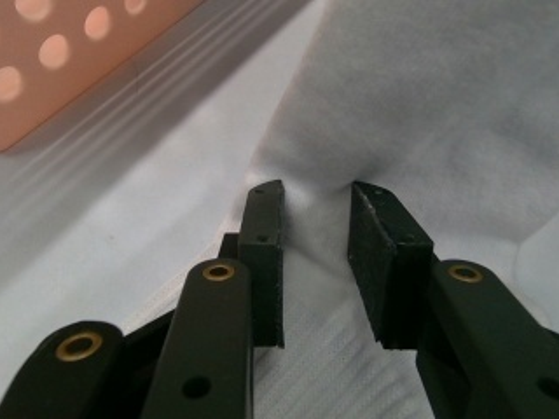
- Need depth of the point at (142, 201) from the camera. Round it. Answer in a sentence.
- I'd say 11 centimetres.
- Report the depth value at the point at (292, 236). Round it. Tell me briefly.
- Somewhere near 10 centimetres.
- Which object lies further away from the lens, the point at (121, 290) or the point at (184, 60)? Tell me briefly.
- Looks like the point at (184, 60).
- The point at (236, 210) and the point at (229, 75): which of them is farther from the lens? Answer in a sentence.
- The point at (229, 75) is further.
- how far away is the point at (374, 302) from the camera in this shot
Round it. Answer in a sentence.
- It's about 8 centimetres away.
